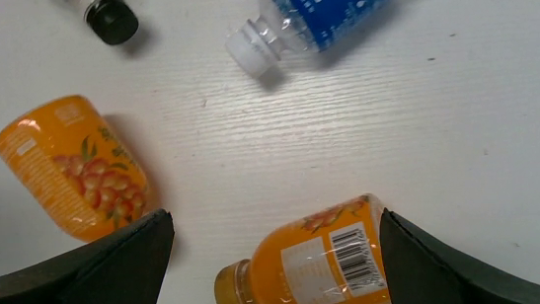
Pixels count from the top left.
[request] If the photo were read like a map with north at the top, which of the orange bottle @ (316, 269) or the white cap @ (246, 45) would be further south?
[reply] the orange bottle
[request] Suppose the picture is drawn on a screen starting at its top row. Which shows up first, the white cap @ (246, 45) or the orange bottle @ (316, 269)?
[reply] the white cap
